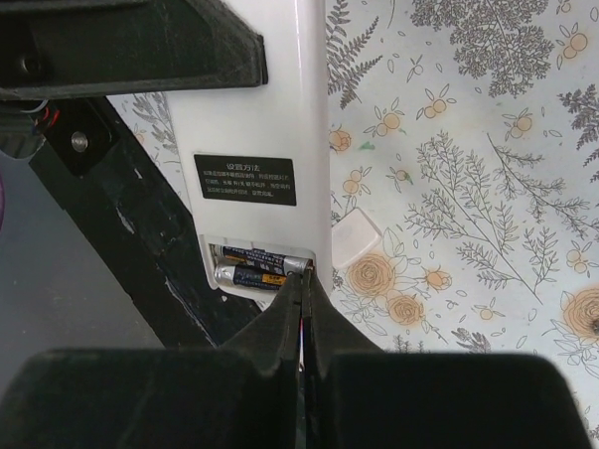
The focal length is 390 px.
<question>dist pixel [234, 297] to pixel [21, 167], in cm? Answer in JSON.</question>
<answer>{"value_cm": 28.2}</answer>
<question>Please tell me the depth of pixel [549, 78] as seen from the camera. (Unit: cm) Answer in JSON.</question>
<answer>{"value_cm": 26.8}</answer>
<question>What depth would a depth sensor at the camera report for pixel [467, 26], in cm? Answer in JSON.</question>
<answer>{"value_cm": 27.7}</answer>
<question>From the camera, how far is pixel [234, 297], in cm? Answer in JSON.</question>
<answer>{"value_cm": 38.0}</answer>
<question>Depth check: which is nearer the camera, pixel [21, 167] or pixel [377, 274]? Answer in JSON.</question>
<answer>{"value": "pixel [377, 274]"}</answer>
